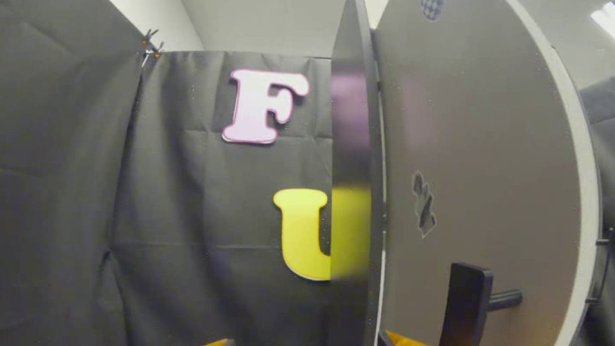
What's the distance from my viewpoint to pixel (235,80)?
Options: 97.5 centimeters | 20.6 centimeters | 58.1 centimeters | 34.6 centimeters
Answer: 97.5 centimeters
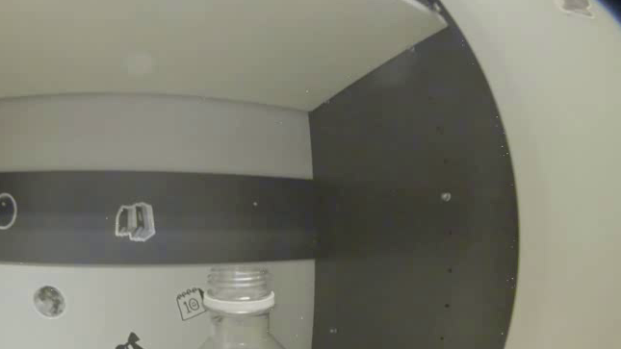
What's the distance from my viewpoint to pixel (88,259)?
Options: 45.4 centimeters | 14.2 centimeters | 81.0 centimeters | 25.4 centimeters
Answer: 25.4 centimeters
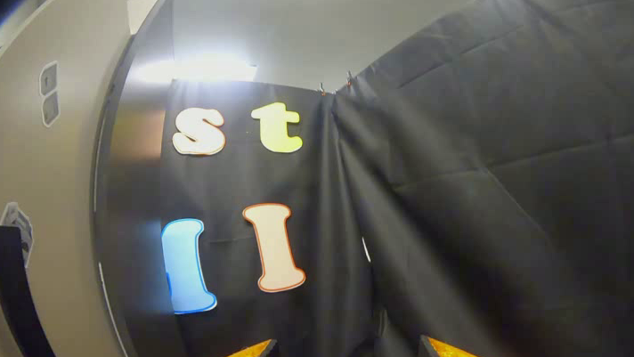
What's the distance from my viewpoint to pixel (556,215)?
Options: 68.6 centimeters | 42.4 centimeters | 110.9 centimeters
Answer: 42.4 centimeters
